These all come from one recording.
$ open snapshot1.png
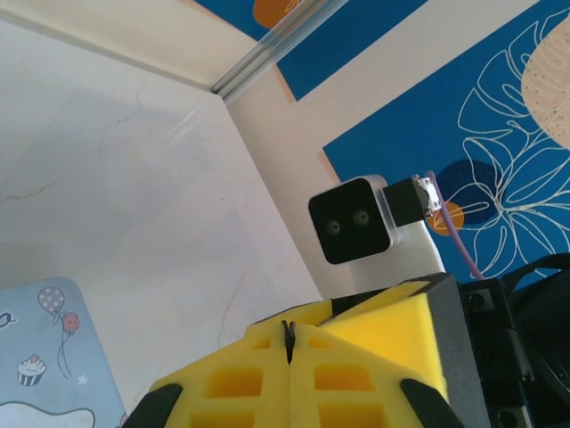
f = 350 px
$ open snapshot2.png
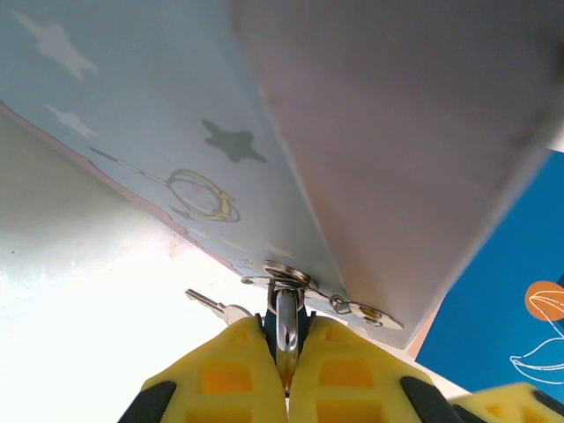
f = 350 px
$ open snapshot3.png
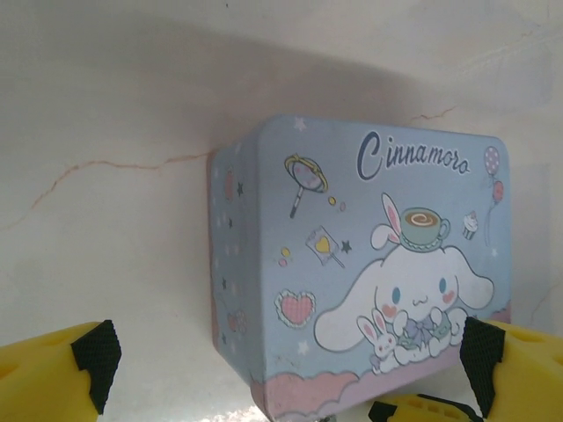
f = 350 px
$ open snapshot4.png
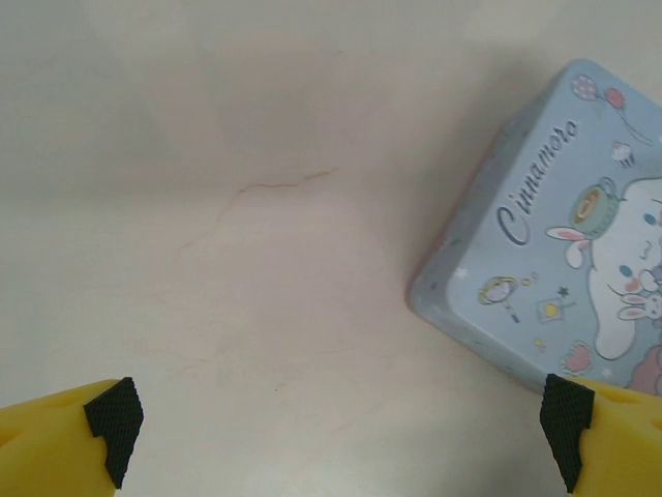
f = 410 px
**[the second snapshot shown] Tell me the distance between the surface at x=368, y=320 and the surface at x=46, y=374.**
Approximately 10.2 cm

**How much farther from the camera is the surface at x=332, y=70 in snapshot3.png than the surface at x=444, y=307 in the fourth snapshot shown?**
4.0 cm

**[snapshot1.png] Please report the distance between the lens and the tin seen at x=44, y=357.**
Approximately 20.9 cm

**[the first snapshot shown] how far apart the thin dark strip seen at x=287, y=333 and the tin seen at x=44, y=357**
Approximately 20.0 cm

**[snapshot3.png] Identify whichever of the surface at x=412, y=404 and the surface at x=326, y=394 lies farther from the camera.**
The surface at x=412, y=404

